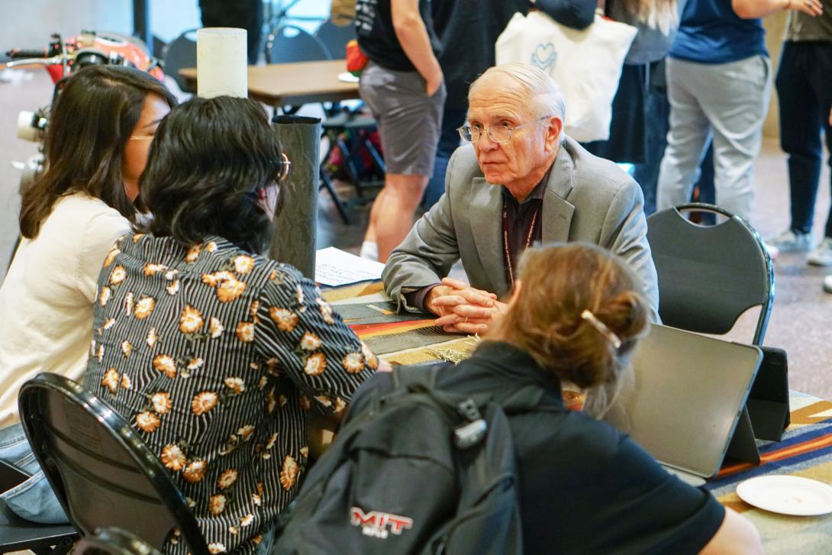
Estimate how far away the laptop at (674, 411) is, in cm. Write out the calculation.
Edges: (718, 338), (667, 467)
Physical size ≈ 22.7 cm
Size in pixels = √((718 - 667)² + (467 - 338)²) = 139 px
Focal length ≈ 1060 px
Depth = focal length × physical size / size in pixels = 1060 × 22.7 / 139 = 173.1 cm
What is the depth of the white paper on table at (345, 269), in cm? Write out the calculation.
Edges: (315, 258), (381, 277)
Physical size ≈ 17.8 cm
Size in pixels = √((381 - 315)² + (277 - 258)²) = 69 px
Depth = focal length × physical size / size in pixels = 1060 × 17.8 / 69 = 273.4 cm
